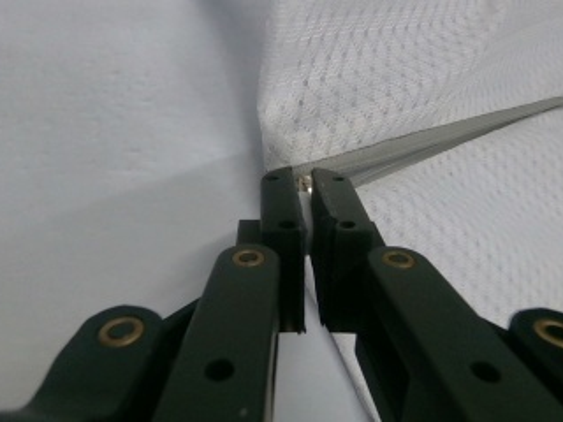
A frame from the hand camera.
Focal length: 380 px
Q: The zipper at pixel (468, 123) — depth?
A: Estimated at 19.1 centimeters.
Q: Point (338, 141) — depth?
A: Estimated at 14.0 centimeters.
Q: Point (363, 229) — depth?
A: Estimated at 8.3 centimeters.
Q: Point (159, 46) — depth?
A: Estimated at 12.9 centimeters.
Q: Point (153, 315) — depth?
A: Estimated at 6.4 centimeters.
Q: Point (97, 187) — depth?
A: Estimated at 10.7 centimeters.
